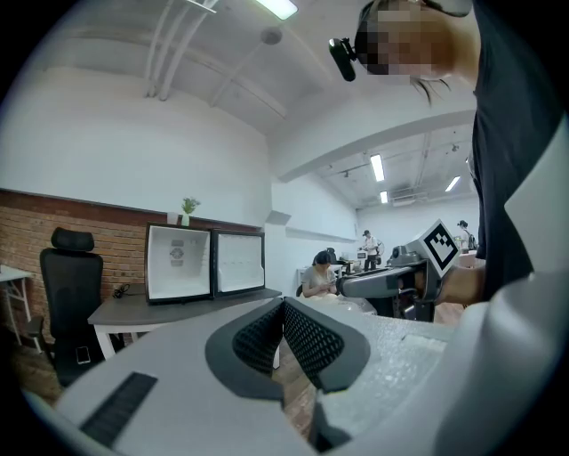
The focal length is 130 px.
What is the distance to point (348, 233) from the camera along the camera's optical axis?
454.6 centimetres

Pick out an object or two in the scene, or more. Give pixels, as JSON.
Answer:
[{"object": "black office chair", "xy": [67, 293]}, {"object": "grey table", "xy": [134, 312]}]

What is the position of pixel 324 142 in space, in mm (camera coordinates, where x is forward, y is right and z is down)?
(1417, 486, -1032)

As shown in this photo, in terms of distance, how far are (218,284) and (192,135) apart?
1.67 metres

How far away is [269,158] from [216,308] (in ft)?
7.05

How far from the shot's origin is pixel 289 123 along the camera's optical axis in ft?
5.97

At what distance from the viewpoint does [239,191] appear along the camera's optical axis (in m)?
1.65

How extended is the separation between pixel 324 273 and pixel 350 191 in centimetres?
380.6

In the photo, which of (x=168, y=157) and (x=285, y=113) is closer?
(x=168, y=157)

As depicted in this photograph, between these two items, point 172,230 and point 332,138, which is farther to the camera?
point 332,138

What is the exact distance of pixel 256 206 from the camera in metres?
1.82

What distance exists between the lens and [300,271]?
248.0 cm

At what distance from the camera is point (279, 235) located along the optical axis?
2034 millimetres

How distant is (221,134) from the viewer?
60.42 inches

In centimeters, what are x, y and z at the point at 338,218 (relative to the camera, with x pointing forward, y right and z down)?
(407.3, 170.5, -29.5)

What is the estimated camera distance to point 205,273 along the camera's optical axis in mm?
836

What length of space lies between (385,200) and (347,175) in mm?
2589

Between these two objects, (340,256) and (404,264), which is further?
(340,256)
